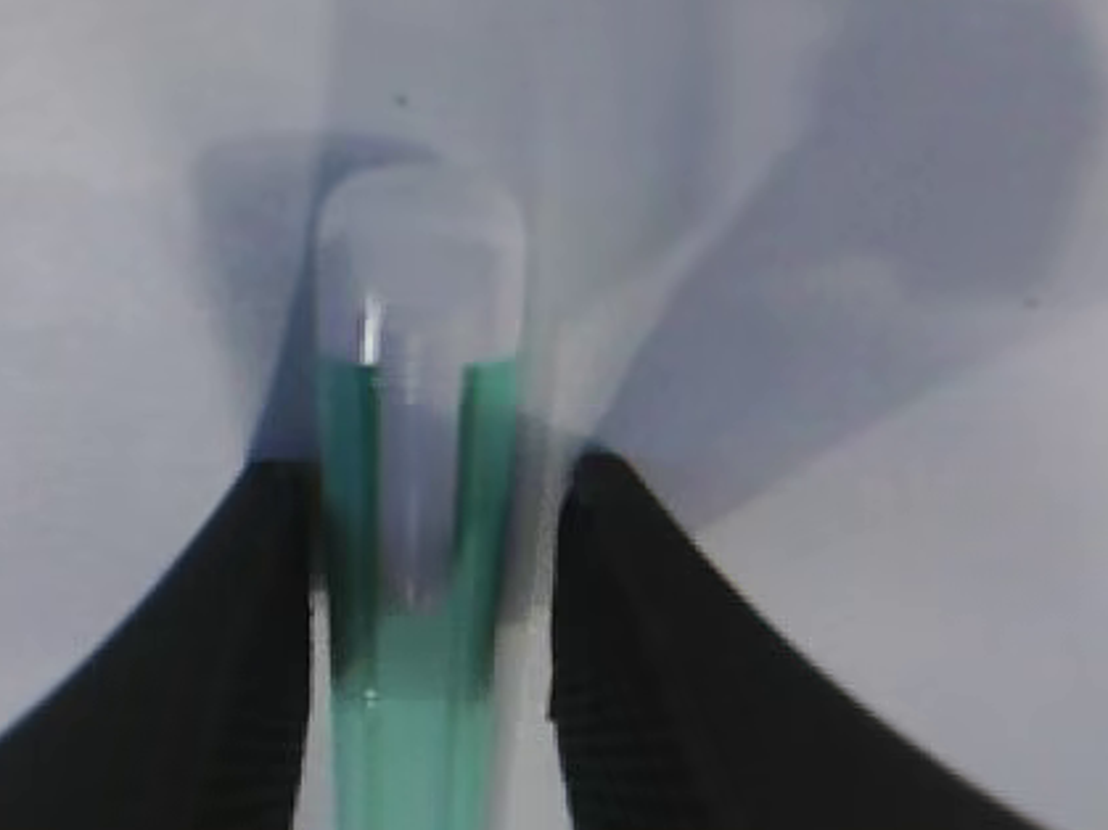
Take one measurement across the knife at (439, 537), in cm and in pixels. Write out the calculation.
Physical span ≈ 1.6 cm
Edge pixels: (323, 537), (514, 537)
Span in the image = 514 − 323 = 191 px
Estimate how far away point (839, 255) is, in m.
0.105
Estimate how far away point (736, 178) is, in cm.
10.1
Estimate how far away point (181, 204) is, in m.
0.102
